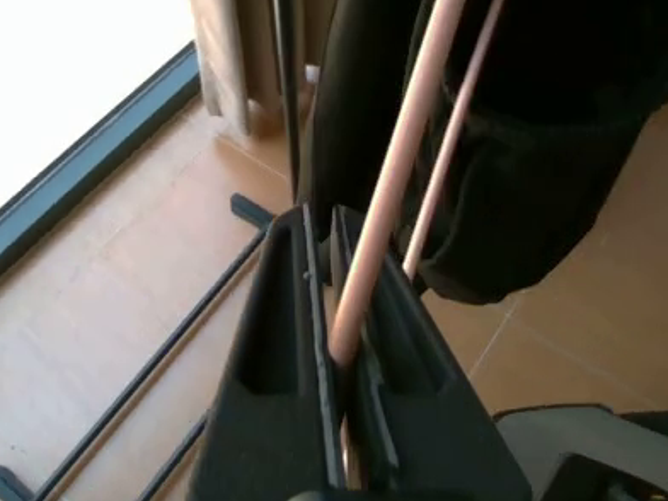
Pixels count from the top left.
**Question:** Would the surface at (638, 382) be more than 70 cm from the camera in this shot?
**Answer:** yes

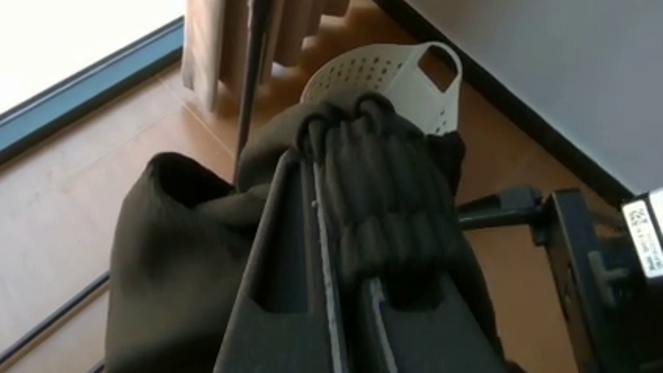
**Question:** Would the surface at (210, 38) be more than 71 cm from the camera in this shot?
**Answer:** yes

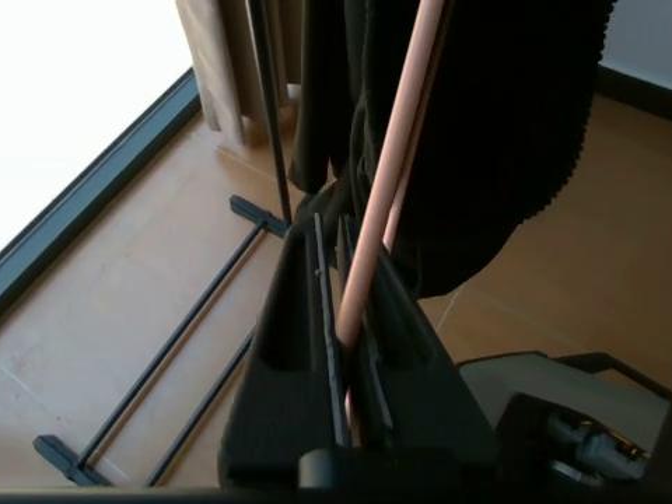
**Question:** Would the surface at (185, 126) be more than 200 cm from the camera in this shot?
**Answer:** no

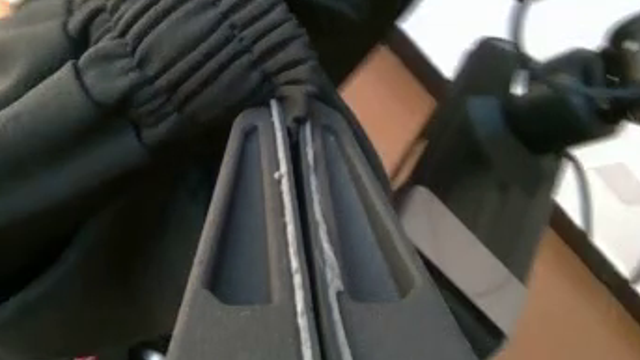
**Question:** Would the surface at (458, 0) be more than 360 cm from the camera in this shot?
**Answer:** no

